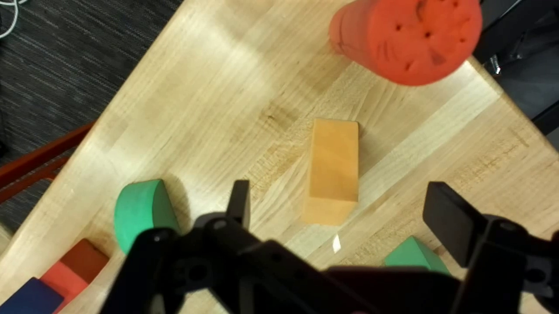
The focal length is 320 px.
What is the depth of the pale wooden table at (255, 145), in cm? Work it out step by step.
True size ≈ 41.2 cm
Edge pixels: (65, 164), (527, 119)
Size in the image = √((527 − 65)² + (164 − 119)²) = 464 px
Distance from the camera = focal length × true size ÷ size in the image = 320 × 41.2 ÷ 464 = 28.4 cm
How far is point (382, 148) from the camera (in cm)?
28.3
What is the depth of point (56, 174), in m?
1.238
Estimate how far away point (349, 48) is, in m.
0.156
